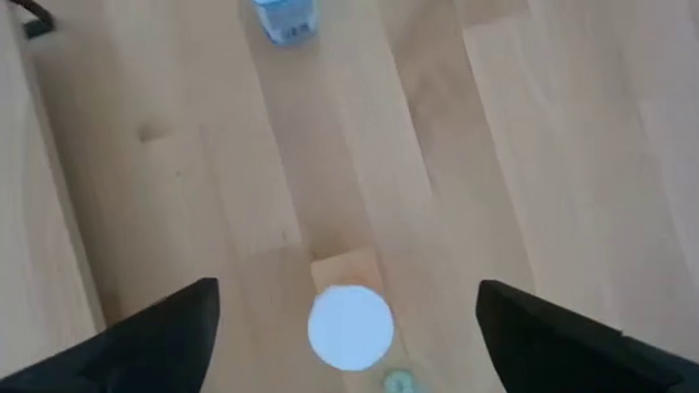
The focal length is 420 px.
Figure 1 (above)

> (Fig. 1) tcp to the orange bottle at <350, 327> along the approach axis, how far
About 9.0 cm
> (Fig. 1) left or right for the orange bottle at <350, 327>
Right
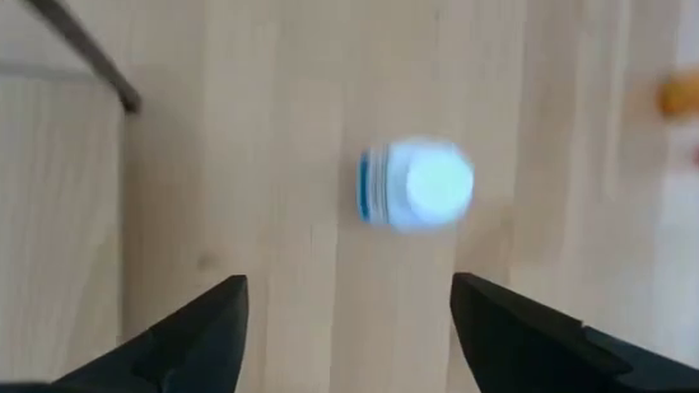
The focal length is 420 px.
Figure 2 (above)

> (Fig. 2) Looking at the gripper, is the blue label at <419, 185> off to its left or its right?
Right
